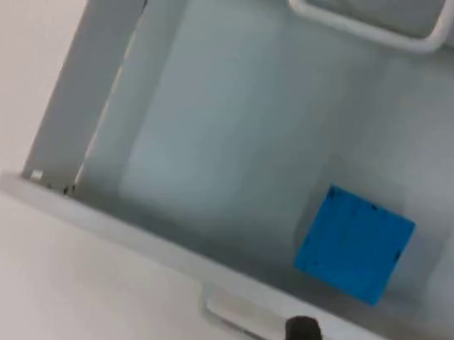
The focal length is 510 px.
The pale looped drawer handle near (x=415, y=45) would end up on which side, left or right, if the picture were turned through 360°? Return JSON.
=> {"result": "right"}
Does the left side of the frame lie nearer to the pale looped drawer handle near (x=415, y=45) than the right side does? Return JSON.
=> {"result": "no"}
